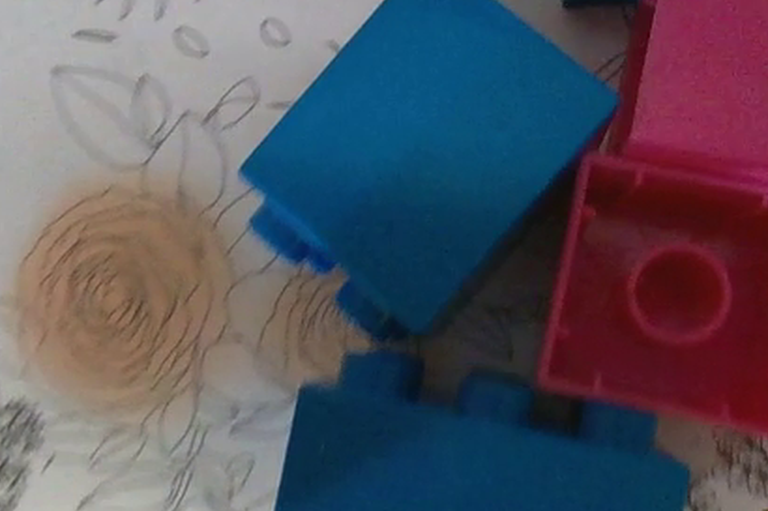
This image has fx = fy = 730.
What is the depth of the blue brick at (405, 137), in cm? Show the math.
Real size ≈ 3.2 cm
Edge pixels: (327, 70), (516, 231)
Size in the image = √((516 - 327)² + (231 - 70)²) = 248 px
Depth = focal length · real size / size in the image = 730 · 3.2 / 248 = 9.4 cm
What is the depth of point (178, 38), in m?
0.13
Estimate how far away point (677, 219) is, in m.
0.10
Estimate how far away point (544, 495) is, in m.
0.09
